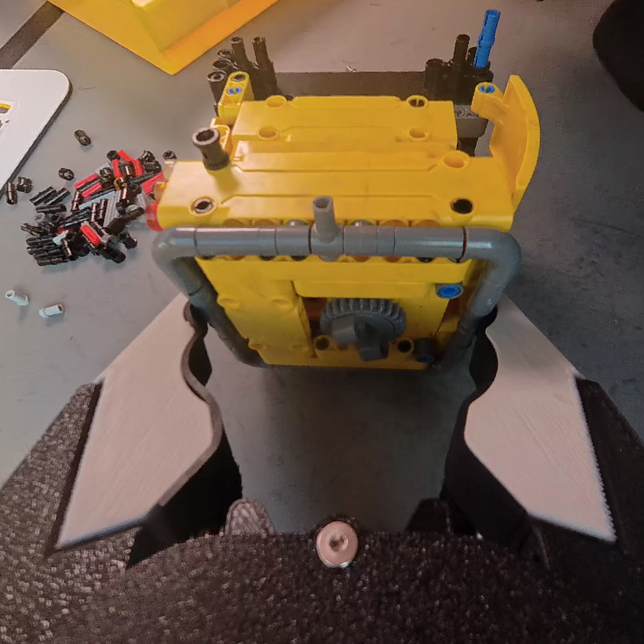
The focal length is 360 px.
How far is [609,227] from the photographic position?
6.83 inches

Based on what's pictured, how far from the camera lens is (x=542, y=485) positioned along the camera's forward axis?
6.1 centimetres

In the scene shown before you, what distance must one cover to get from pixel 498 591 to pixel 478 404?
0.038 m

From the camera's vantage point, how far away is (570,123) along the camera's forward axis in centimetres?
20.4

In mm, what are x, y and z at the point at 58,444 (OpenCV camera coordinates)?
(-51, 24, 75)

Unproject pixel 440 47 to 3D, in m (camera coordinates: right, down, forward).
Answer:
(0.087, -0.197, 0.248)

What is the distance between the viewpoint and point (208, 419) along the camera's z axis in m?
0.078

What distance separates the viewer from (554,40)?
233mm

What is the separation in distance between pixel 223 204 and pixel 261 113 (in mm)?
44

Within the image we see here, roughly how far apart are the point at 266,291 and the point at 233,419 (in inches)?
3.36

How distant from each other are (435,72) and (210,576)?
0.157 meters

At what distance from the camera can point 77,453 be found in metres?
0.073

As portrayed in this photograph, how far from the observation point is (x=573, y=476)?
2.46 inches

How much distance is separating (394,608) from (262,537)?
0.020 meters

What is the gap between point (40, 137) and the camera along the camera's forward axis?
0.902 ft

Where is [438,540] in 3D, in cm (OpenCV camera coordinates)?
(1.7, 3.2, 5.1)

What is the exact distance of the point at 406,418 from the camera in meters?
0.156
